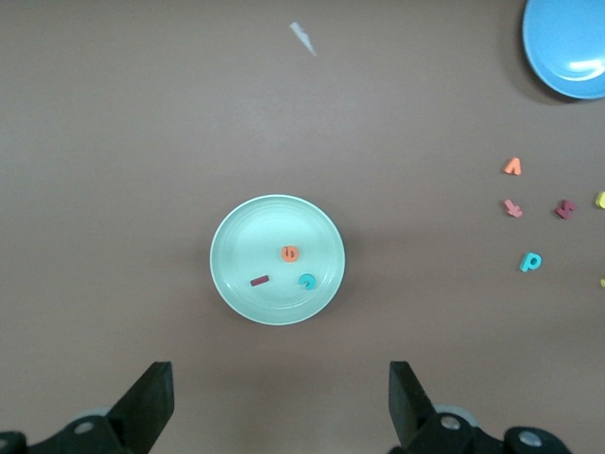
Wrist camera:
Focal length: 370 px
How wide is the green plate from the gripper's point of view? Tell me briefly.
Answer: From the image, the width of the green plate is estimated at 0.197 meters.
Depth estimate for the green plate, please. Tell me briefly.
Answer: The range from the camera to the green plate is 0.550 meters.
